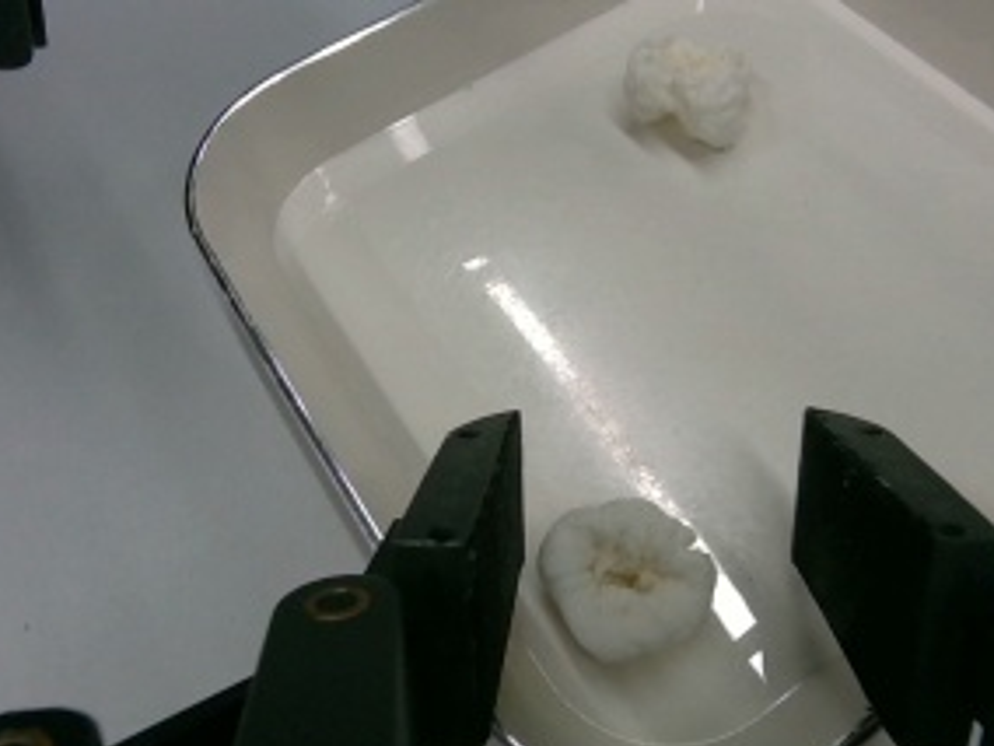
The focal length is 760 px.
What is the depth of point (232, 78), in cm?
17.4
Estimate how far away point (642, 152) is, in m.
0.152
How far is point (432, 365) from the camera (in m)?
0.133
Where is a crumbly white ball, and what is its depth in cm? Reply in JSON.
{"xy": [687, 89], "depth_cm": 14.2}
